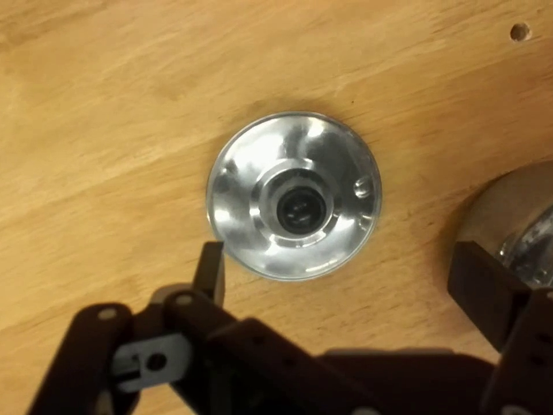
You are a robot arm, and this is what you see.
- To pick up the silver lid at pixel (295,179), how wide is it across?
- 9.4 cm
